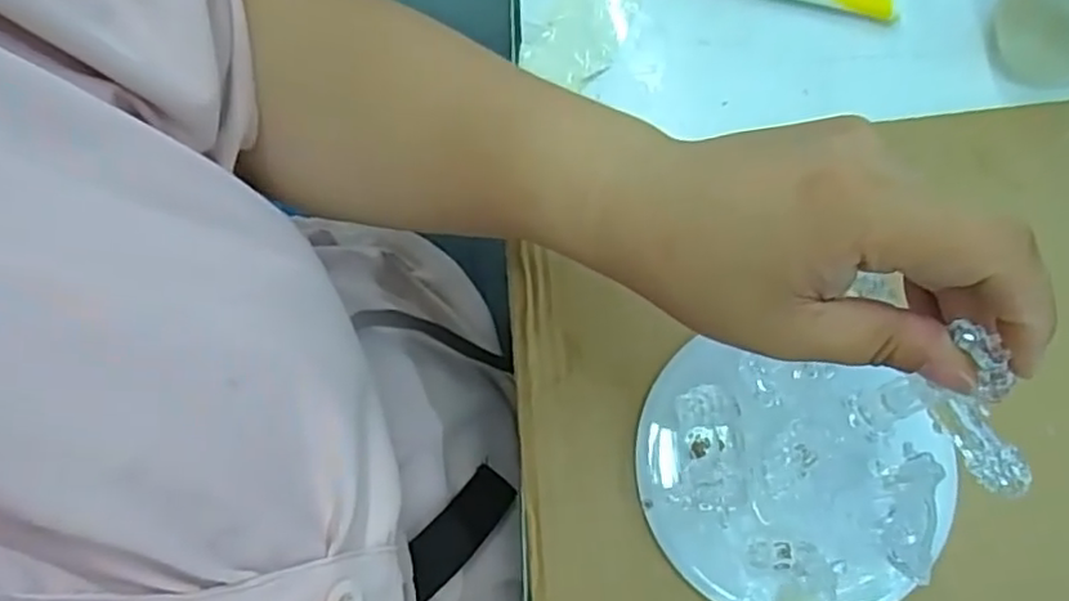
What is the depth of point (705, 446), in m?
0.308
